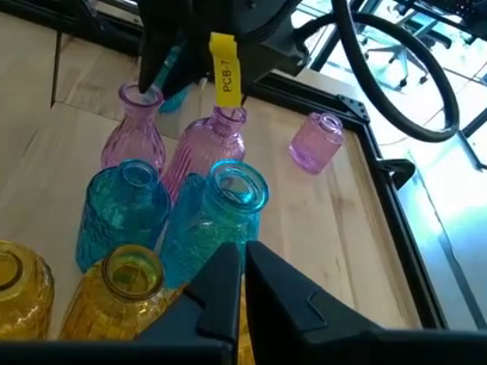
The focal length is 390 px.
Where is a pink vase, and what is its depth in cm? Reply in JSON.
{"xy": [211, 143], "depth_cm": 33.4}
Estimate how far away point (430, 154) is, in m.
2.75
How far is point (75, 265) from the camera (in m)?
0.33
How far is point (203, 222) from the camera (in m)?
0.27
